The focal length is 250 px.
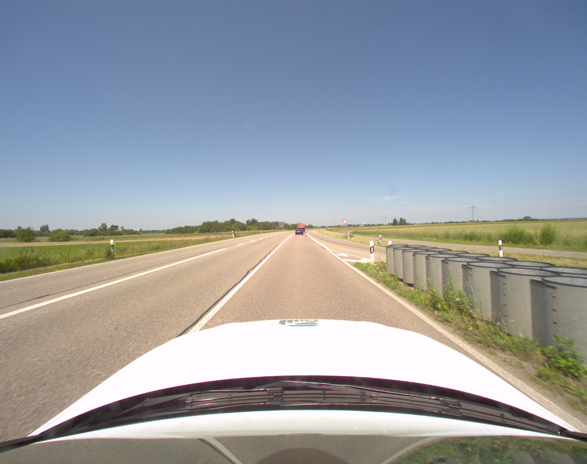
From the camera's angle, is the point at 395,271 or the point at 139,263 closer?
the point at 395,271

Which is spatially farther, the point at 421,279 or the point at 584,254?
the point at 584,254

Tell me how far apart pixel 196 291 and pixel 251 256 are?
695 cm

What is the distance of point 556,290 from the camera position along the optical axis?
8.56 feet

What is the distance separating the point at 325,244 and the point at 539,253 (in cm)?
1365

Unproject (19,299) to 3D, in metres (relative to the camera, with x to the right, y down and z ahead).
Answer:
(-6.33, 1.54, 5.74)

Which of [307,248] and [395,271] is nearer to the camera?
[395,271]

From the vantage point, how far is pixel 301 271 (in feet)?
28.3

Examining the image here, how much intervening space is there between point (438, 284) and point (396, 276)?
5.45ft

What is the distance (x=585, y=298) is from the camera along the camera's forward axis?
2439mm

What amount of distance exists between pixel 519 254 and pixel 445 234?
11.8m

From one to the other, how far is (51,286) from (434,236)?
97.4ft

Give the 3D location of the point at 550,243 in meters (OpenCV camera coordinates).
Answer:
(16.63, 0.72, 15.75)

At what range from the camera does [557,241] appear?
1563 cm

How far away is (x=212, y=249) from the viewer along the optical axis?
17966mm

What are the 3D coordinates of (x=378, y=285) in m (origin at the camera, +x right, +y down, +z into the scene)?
(2.22, 1.38, 6.40)

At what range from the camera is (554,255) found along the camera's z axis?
12127mm

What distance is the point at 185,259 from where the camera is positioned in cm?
1246

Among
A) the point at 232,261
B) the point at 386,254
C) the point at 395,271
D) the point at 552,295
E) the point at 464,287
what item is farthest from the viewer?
the point at 232,261

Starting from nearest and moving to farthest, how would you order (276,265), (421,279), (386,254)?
(421,279)
(386,254)
(276,265)

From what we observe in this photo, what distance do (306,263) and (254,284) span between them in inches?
165

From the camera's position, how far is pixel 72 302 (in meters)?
5.38

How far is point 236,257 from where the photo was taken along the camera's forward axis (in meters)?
12.9
